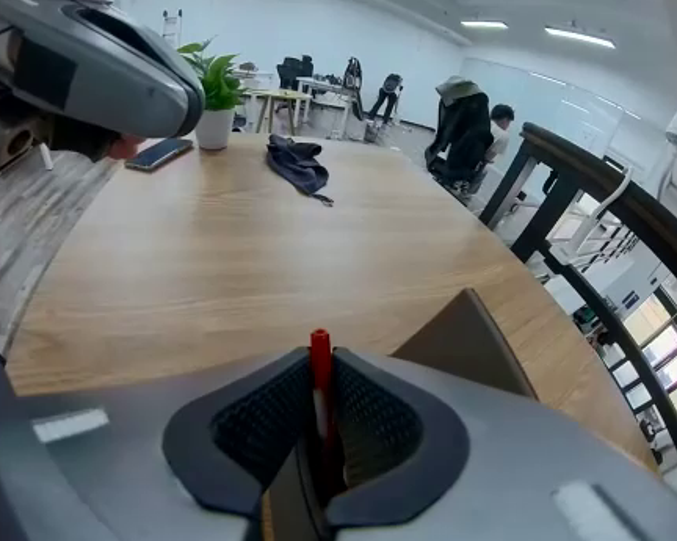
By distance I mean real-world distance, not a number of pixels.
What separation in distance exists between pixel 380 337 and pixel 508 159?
500.0cm

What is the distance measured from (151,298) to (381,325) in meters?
0.244

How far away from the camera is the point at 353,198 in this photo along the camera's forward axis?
17.31 inches

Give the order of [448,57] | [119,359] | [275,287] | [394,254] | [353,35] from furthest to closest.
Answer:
1. [448,57]
2. [353,35]
3. [394,254]
4. [275,287]
5. [119,359]

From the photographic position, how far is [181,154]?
1.337 feet

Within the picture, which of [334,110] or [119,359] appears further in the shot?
[334,110]

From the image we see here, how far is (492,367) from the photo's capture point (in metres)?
0.075

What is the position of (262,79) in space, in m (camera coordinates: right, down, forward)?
(-1.077, -2.701, 2.599)

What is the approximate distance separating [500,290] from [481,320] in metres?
0.342

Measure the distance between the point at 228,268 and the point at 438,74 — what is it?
629.3 cm

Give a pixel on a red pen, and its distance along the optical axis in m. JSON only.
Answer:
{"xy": [320, 355], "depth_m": 0.112}

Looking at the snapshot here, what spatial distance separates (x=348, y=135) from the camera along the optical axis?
10.901 ft

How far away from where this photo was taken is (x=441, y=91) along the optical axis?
1379 millimetres

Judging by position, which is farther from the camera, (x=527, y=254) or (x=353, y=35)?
(x=353, y=35)

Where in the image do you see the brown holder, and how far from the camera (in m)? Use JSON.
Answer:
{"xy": [472, 344], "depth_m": 0.085}

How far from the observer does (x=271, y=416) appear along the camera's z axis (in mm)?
77

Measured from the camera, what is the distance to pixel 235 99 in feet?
1.238

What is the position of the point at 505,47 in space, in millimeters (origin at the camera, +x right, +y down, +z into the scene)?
(3413, -4225, 2856)

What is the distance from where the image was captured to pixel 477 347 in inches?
3.26
